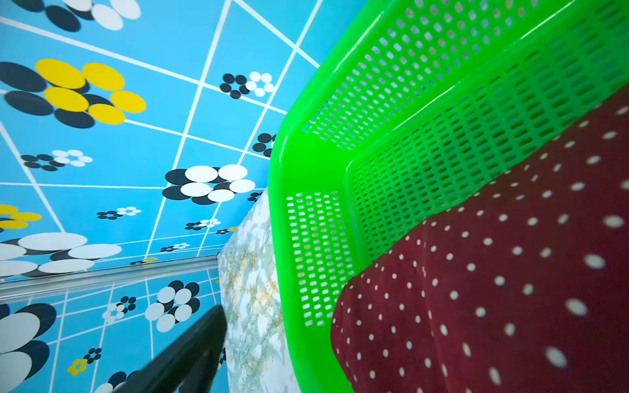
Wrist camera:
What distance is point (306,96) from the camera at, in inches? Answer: ~8.5 inches
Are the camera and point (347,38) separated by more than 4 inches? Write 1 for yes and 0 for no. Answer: 1
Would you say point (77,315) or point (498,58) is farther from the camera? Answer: point (77,315)
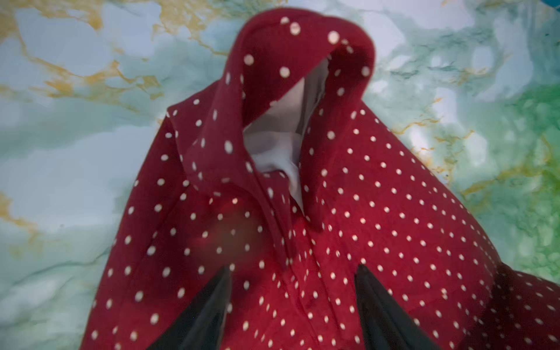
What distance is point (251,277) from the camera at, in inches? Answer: ~4.3 inches
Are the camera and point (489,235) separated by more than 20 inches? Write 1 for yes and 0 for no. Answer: 0
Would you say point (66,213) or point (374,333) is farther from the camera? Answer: point (66,213)
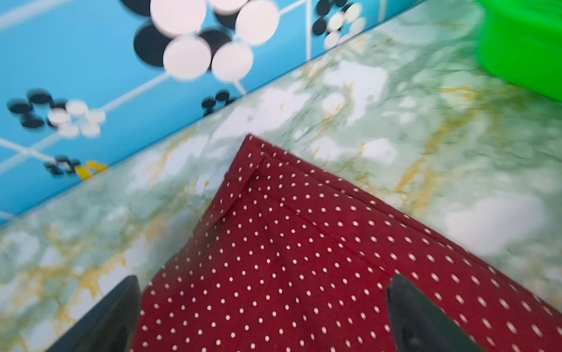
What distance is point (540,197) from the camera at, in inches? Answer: ~10.3 inches
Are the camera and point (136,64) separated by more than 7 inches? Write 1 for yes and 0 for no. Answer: 1
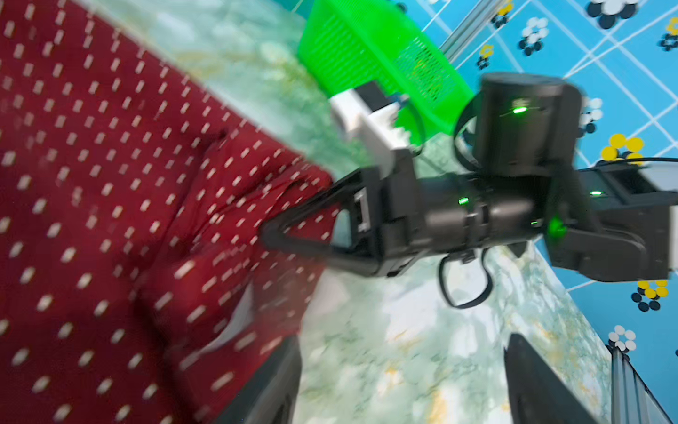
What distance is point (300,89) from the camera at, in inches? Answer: ~16.8 inches
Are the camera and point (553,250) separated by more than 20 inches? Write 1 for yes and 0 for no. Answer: 0
